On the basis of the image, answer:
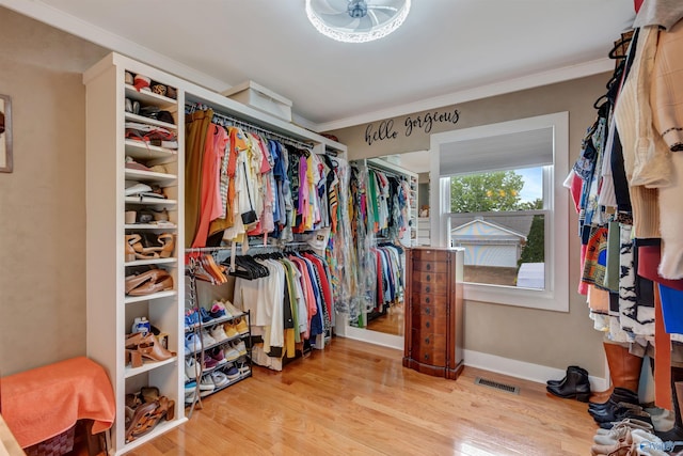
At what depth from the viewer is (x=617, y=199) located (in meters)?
1.03

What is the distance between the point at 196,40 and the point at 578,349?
3488 mm

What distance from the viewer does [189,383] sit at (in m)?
2.15

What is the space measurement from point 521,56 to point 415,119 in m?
1.03

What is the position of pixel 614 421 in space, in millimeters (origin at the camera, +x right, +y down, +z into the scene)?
(1648, 1167, 1908)

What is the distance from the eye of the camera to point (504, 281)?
8.89 feet

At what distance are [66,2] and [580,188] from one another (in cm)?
318

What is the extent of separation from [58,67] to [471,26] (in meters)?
2.43

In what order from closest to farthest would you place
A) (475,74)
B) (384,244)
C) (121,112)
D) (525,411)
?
1. (121,112)
2. (525,411)
3. (475,74)
4. (384,244)

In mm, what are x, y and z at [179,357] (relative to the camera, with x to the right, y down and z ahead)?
(-996, 796, 1946)

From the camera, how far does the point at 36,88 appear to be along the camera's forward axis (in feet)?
5.69

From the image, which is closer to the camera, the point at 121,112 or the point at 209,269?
the point at 121,112

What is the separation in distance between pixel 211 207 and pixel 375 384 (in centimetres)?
179

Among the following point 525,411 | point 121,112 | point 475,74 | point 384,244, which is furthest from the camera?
point 384,244

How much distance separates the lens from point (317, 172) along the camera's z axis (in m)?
2.90

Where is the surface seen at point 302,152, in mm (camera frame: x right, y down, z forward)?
(-354, -688, 2867)

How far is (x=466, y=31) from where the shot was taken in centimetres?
196

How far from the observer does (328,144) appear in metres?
3.29

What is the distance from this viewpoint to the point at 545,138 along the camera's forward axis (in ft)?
8.22

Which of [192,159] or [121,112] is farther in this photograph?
[192,159]

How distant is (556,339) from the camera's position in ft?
8.09

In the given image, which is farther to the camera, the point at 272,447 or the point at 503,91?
the point at 503,91

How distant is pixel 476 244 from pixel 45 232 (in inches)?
121
